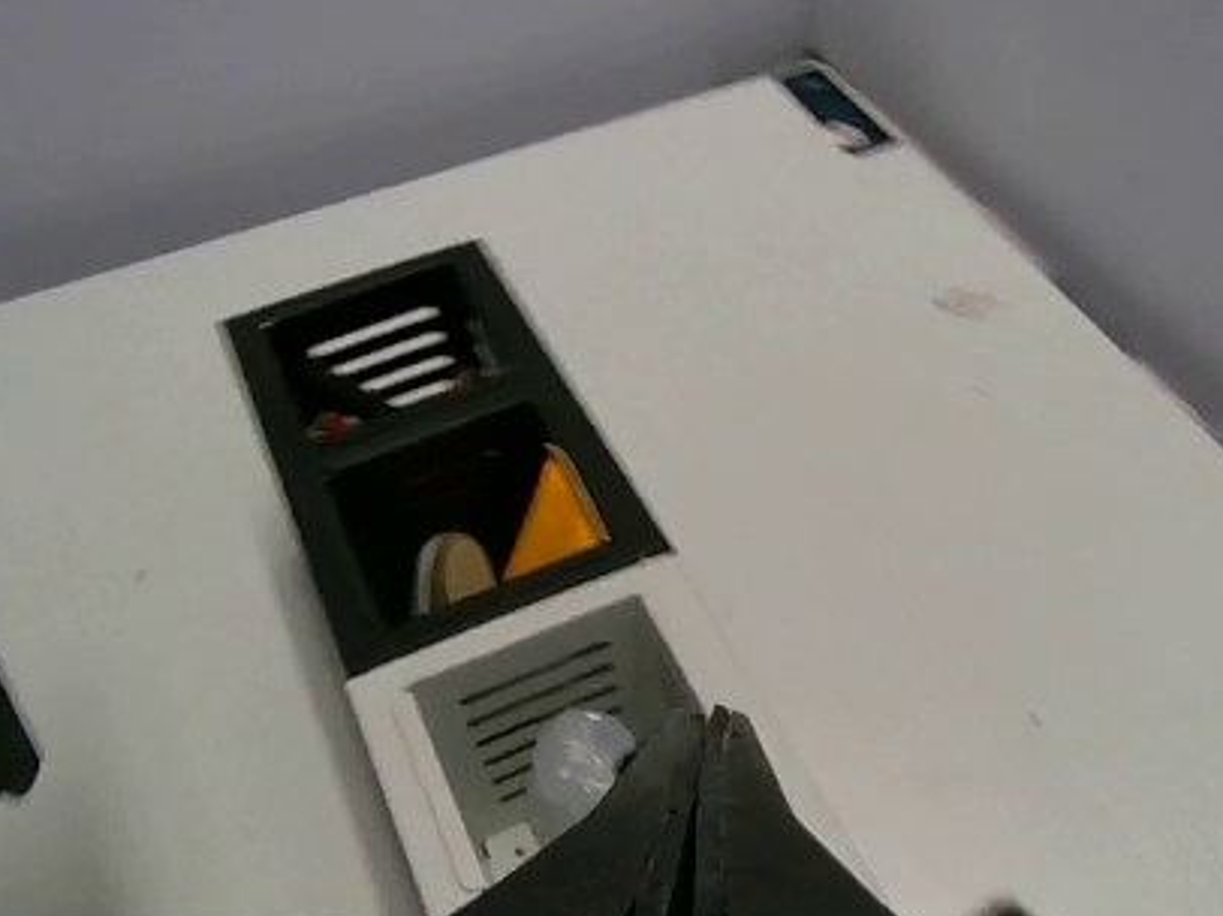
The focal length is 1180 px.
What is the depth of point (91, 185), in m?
0.699
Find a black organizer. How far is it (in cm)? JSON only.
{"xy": [459, 405], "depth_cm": 41.9}
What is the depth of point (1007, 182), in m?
0.688
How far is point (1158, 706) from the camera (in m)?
0.485
